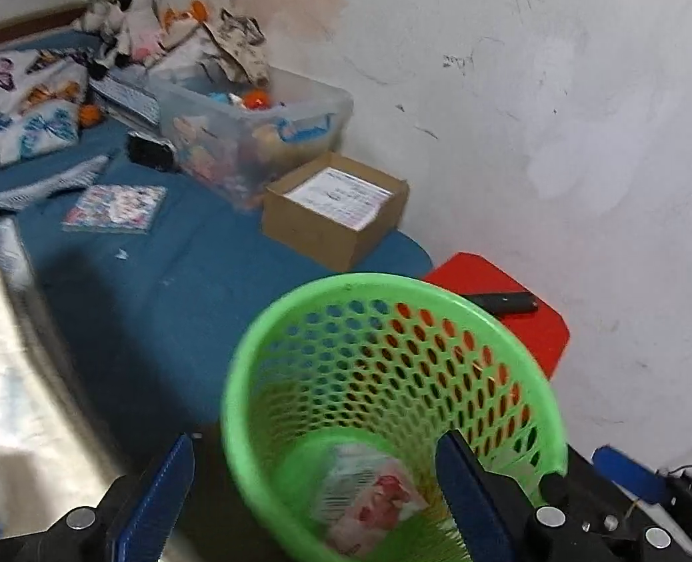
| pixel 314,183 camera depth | 90.0 cm |
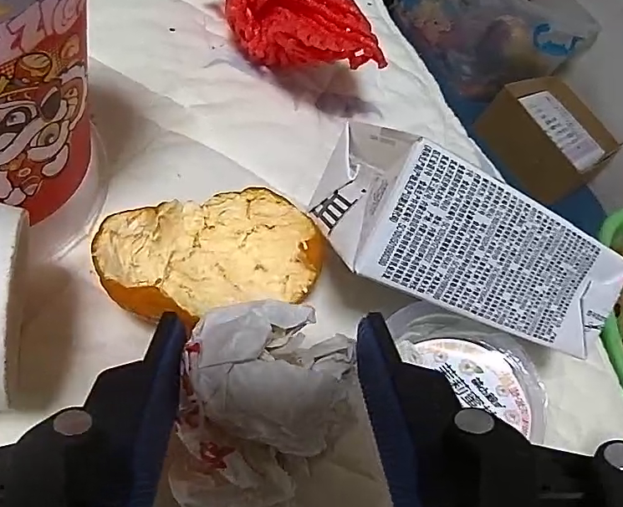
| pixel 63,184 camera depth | 14.4 cm |
